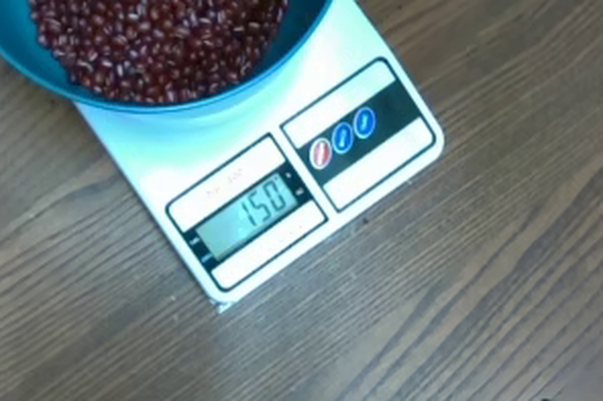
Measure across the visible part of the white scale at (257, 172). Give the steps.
Real size ≈ 15.3 cm
Edges: (148, 211), (387, 47)
Size in the image = √((387 − 148)² + (211 − 47)²) = 290 px
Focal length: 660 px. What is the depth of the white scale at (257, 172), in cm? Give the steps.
Distance = focal length × real size ÷ size in the image = 660 × 15.3 ÷ 290 = 34.8 cm
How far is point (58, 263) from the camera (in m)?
0.357
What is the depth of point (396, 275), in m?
0.363
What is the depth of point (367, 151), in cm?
35.1
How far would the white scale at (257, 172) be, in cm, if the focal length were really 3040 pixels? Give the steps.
Distance = focal length × real size ÷ size in the image = 3040 × 15.3 ÷ 290 = 160.4 cm
